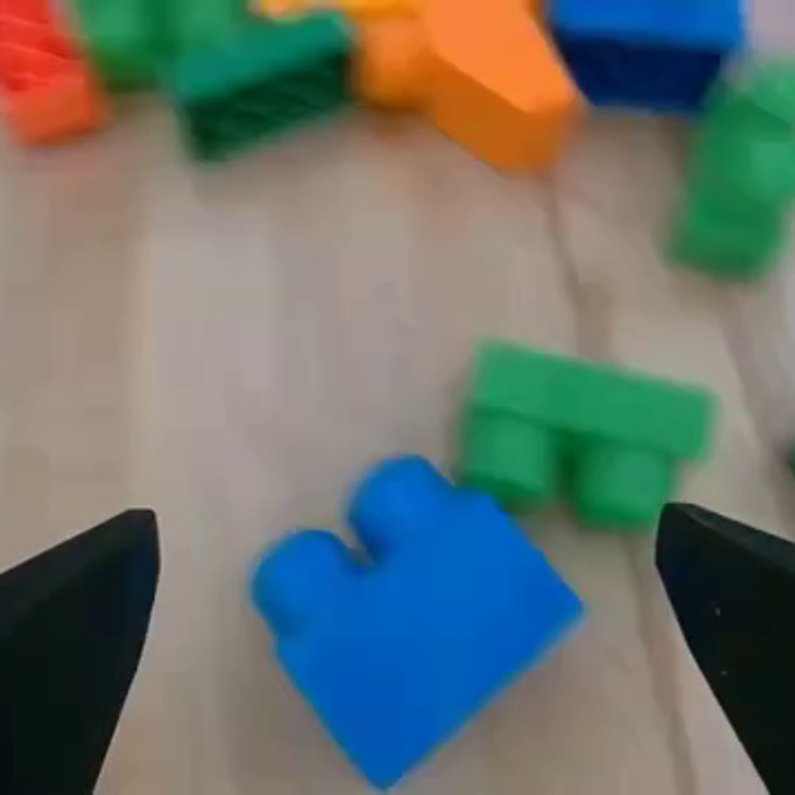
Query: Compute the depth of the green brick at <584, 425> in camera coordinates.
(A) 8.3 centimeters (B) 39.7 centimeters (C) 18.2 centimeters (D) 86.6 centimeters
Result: (C) 18.2 centimeters
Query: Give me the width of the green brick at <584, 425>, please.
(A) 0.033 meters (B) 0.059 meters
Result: (B) 0.059 meters
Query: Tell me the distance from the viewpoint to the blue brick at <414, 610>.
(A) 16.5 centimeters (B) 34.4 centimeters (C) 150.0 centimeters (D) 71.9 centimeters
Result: (A) 16.5 centimeters
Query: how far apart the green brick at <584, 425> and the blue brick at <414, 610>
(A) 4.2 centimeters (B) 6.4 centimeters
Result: (B) 6.4 centimeters
